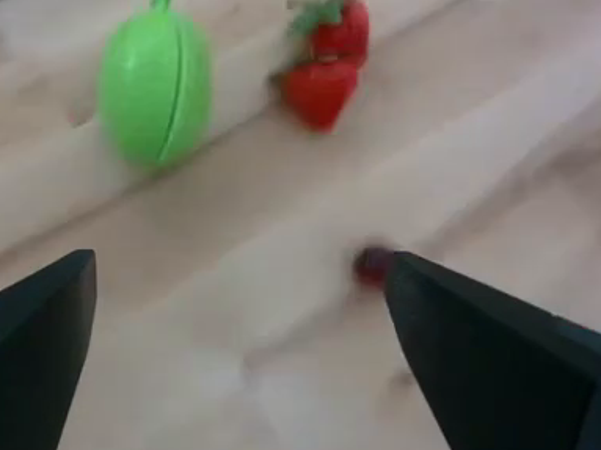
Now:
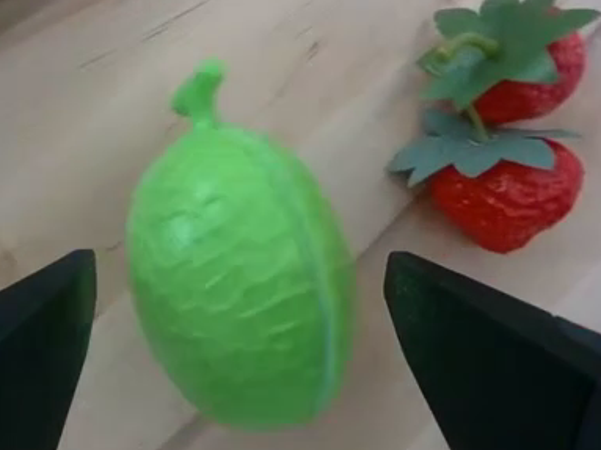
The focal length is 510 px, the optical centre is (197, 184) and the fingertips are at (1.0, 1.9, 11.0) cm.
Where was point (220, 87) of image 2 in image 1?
out of view
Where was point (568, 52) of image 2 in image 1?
[354, 16]
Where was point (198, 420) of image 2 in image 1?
[133, 188]
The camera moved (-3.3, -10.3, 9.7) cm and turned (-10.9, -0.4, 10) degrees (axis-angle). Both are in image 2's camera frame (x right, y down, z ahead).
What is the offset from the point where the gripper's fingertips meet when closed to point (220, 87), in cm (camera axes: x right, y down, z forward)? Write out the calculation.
In image 1: out of view, so can't triangulate
Depth: about 14.3 cm
Right of the camera = (x - centre x) * depth / focal length = (220 - 197) * 14.3 / 510 = 0.6 cm
Down from the camera = (y - centre y) * depth / focal length = (87 - 184) * 14.3 / 510 = -2.7 cm
From the fingertips = (right, down, depth) - fingertips = (0.6, -2.7, 14.3) - (1.0, 1.9, 11.0) = (-0.4, -4.6, 3.3) cm
Would closing now pinch that exact spot? no
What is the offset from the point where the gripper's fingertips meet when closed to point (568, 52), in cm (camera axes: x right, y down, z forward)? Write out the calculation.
In image 1: (354, 16)
Lens distortion: small
Corrected for the turn = (354, 16) rotated by (10.9, 0.4, -10) degrees = (329, -129)
Parallax in x = 329 - 568 = -239 px
Pixels from centre = 329 - 197 = 132 px
Depth = (focal length * move right - pixels from centre * move ahead) / parallax = (510 * (-3.3) - 132 * 9.7) / (-239) = (-1683 - 1280.4) / (-239) = -2963.4 / (-239) = 12.4 cm
Right of the camera: about 9.2 cm
Down from the camera: about -3.3 cm
From the fingertips = (right, down, depth) - fingertips = (9.2, -3.3, 12.4) - (1.0, 1.9, 11.0) = (8.2, -5.2, 1.4) cm
Would closing now pinch that exact spot? no
